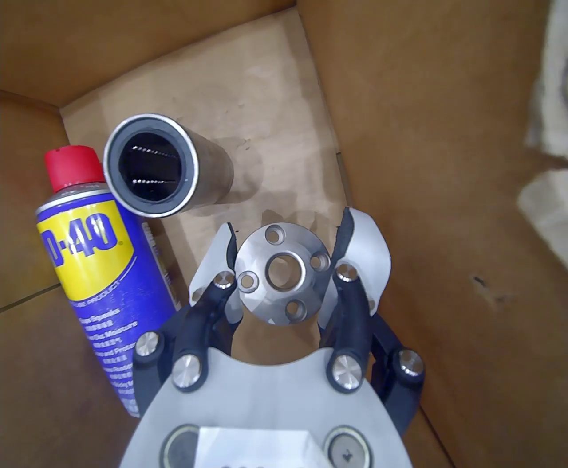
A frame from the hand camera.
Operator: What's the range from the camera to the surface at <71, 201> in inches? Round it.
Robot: 5 inches
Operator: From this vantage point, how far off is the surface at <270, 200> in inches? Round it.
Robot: 7 inches
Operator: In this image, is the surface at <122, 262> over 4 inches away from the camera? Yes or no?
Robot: yes
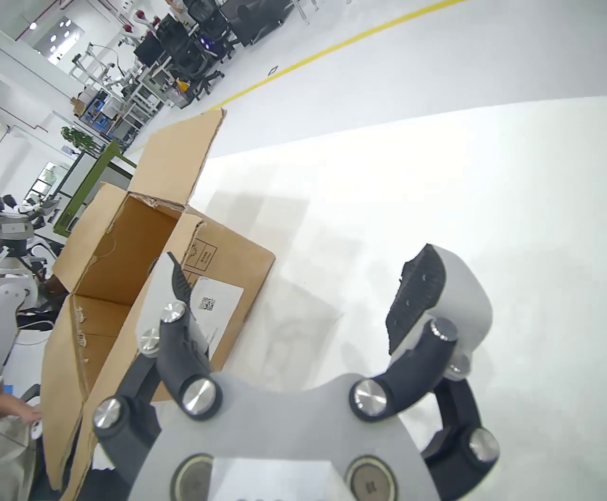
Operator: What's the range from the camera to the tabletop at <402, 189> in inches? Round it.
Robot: 11 inches
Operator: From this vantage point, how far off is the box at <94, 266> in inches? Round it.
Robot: 17 inches
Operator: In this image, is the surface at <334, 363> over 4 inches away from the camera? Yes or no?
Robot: yes
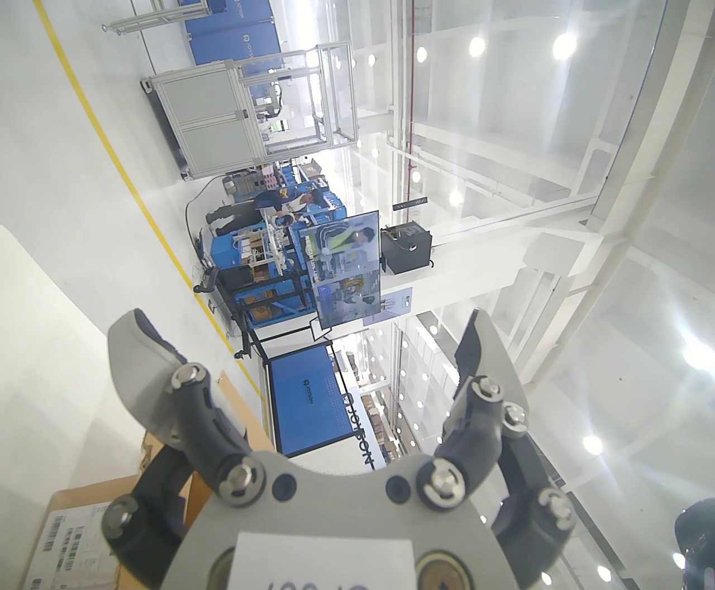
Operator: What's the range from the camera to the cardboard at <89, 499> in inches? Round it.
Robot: 11 inches
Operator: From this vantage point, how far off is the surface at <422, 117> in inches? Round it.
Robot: 203 inches
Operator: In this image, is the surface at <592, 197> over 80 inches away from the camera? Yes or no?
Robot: yes
